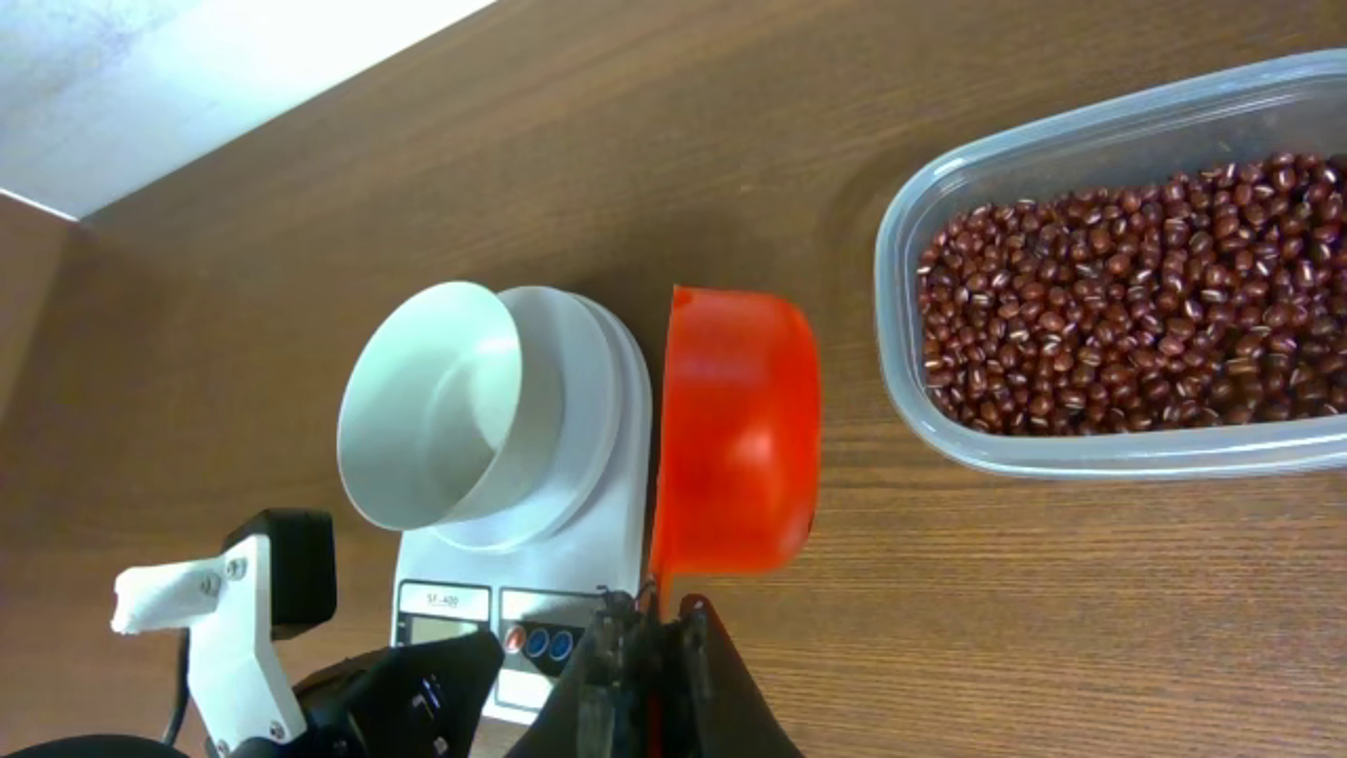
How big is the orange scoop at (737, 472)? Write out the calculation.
Actual size ≈ 4.3 cm
Edge pixels: (730, 572), (751, 293)
Size in pixels = √((751 − 730)² + (572 − 293)²) = 280 px
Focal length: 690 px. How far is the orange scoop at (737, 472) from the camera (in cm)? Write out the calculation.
Depth = focal length × actual size ÷ size in pixels = 690 × 4.3 ÷ 280 = 10.6 cm
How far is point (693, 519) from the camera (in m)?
0.097
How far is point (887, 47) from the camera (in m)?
0.356
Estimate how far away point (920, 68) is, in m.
0.343
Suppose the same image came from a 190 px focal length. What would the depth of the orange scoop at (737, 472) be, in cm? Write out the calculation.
Depth = focal length × actual size ÷ size in pixels = 190 × 4.3 ÷ 280 = 2.9 cm
